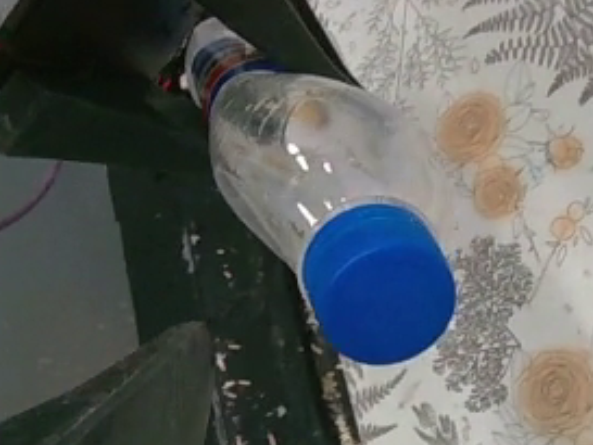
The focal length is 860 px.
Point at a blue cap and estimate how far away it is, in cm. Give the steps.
Position in the image: (379, 276)
Endpoints: (343, 214), (414, 356)
Size in pixels = √((414 - 343)² + (356 - 214)²) = 159 px
True size ≈ 3.4 cm
Distance = focal length × true size / size in pixels = 860 × 3.4 / 159 = 18.4 cm
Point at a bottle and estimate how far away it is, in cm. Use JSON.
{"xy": [320, 166], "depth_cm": 20.1}
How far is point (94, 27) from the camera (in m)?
0.234
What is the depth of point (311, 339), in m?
0.489
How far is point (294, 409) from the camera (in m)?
0.471
